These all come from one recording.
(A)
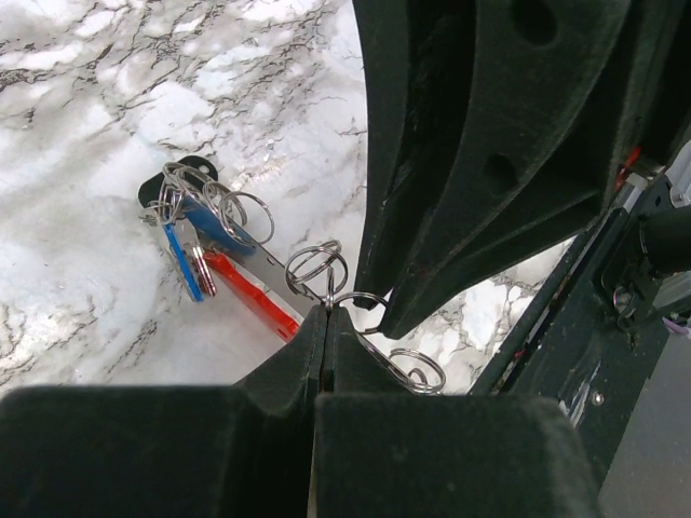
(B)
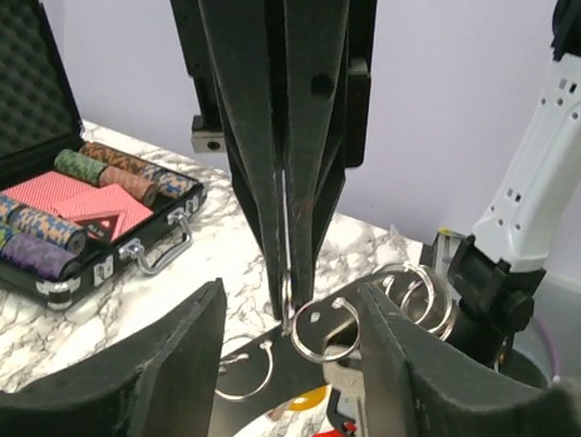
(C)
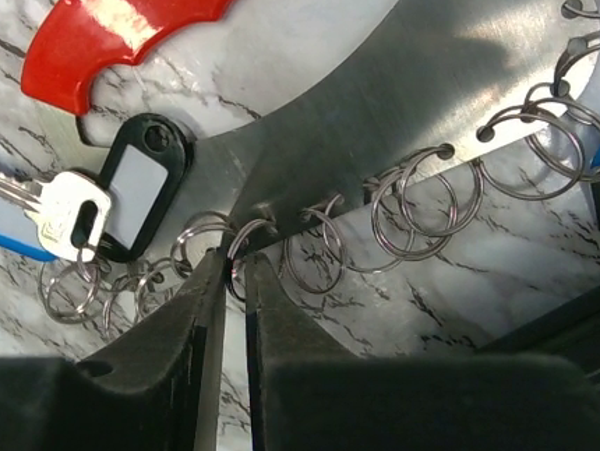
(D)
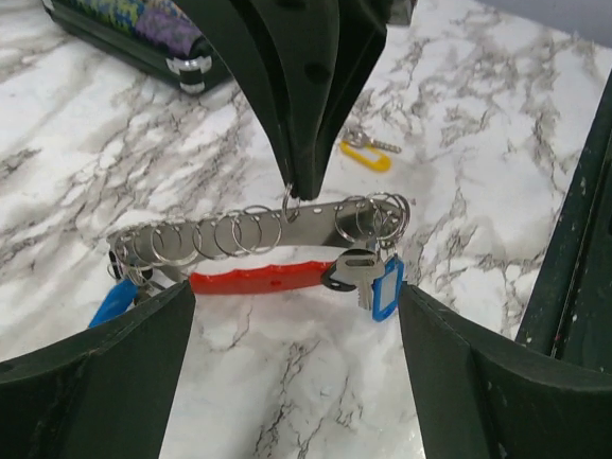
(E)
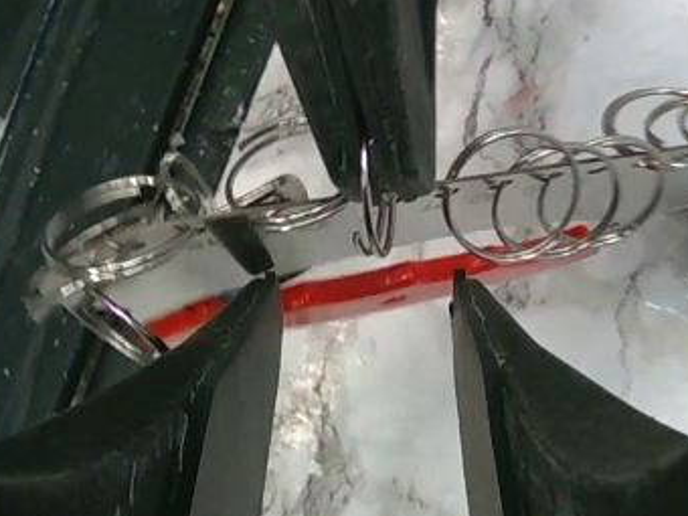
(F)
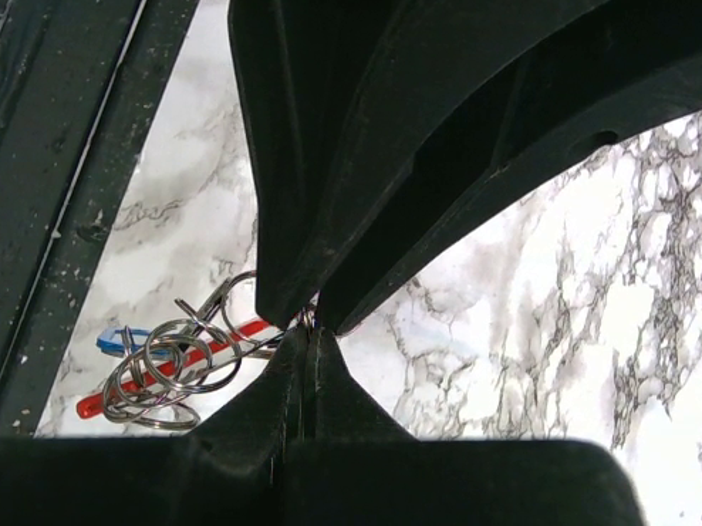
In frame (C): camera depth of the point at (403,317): 16.1 cm.
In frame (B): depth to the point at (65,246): 52.2 cm.
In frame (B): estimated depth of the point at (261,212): 17.2 cm.
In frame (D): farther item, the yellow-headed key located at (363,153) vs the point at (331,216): The yellow-headed key located at (363,153).
